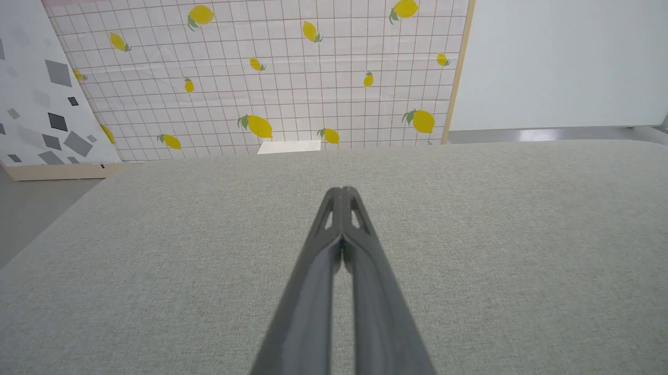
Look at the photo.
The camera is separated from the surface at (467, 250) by 10.6 inches.
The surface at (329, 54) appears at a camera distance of 31.9 inches.
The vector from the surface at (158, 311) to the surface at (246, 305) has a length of 3.1 inches.
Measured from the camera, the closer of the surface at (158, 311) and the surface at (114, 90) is the surface at (158, 311).
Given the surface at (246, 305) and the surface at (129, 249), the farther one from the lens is the surface at (129, 249).
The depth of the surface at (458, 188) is 13.8 inches.
